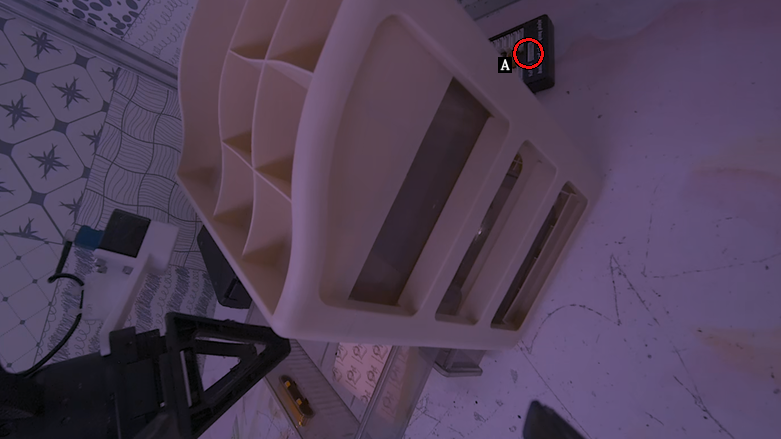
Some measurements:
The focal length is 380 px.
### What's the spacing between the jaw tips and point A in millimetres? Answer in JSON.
{"answer_mm": 390}

